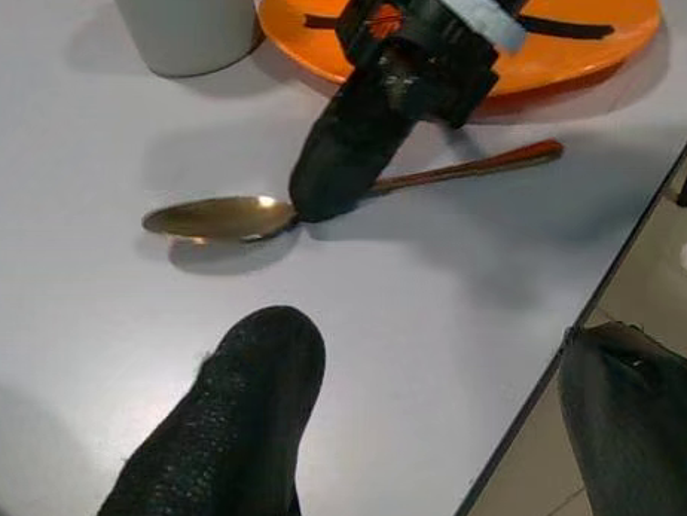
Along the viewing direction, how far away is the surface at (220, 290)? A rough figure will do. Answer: From the lens, the surface at (220, 290) is about 27 cm away.
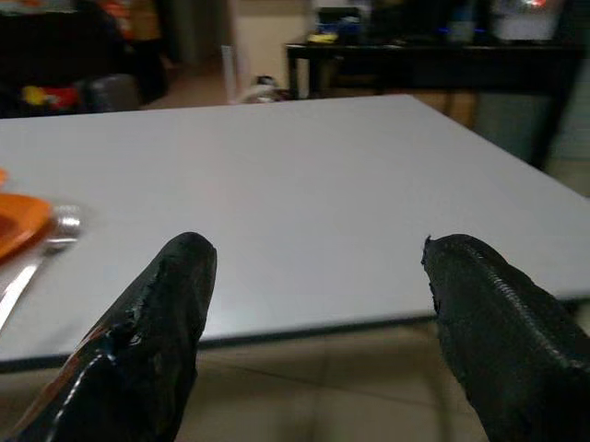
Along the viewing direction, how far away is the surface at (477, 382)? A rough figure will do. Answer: From the lens, the surface at (477, 382) is about 8 cm away.
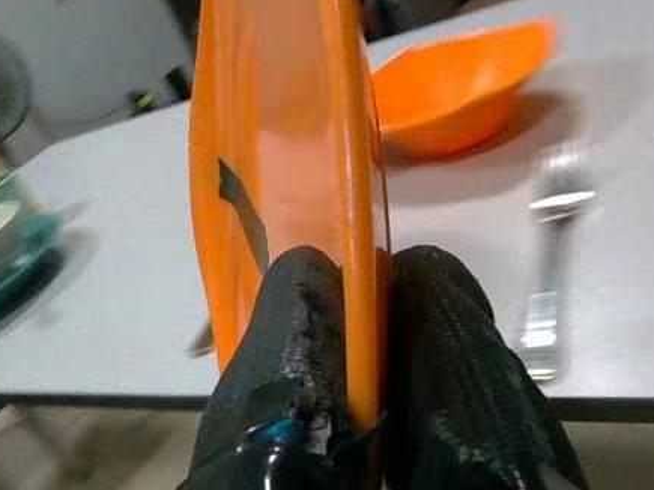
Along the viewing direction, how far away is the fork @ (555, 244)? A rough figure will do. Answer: From the lens, the fork @ (555, 244) is about 35 cm away.
